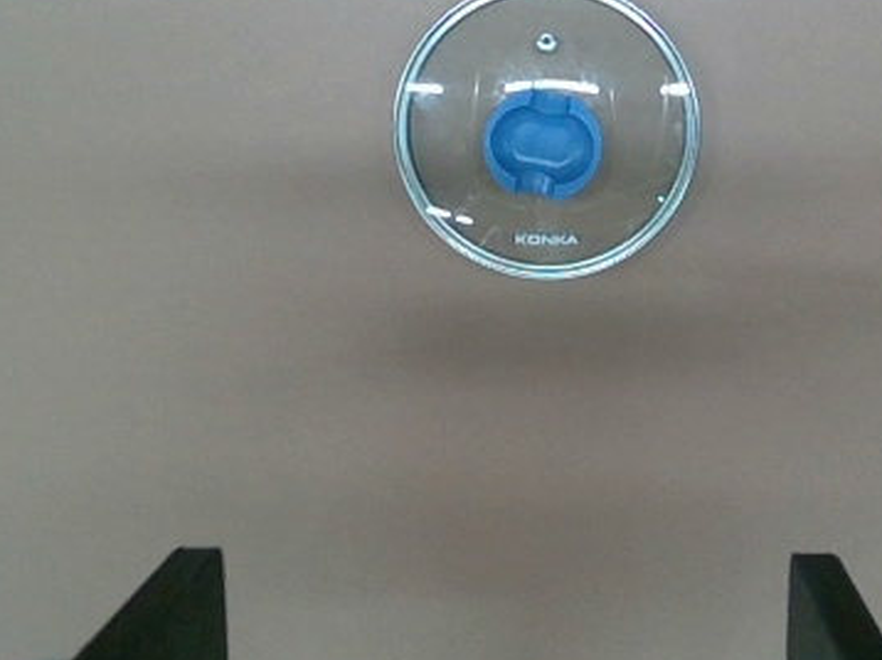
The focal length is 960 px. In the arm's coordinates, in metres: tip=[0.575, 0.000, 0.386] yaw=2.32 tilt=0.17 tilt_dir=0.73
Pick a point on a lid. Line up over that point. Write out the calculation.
Lid: pixel (545, 126)
Where the gripper would land: (552, 166)
Offset right in the image ≈ -0.003 m
Offset up in the image ≈ 0.020 m
Image right, in the arm's axes = (cos(yaw), sin(yaw)) = (cos(2.32), sin(2.32)) = (-0.681, 0.732)
Image up, in the arm's axes = (-sin(yaw), cos(yaw)) = (-0.732, -0.681)
Move = offset right × image right + offset up × image up = -0.003 × (-0.681, 0.732) + 0.020 × (-0.732, -0.681) = (-0.013, -0.016) m
Target = tip + move = (0.575, 0.000) + (-0.013, -0.016) = (0.562, -0.016) m
Distance to move = √((-0.013)² + (-0.016)²) = 0.021 m
Lined up already (within 0.02 m)? 0.021 ≥ 0.02, so no
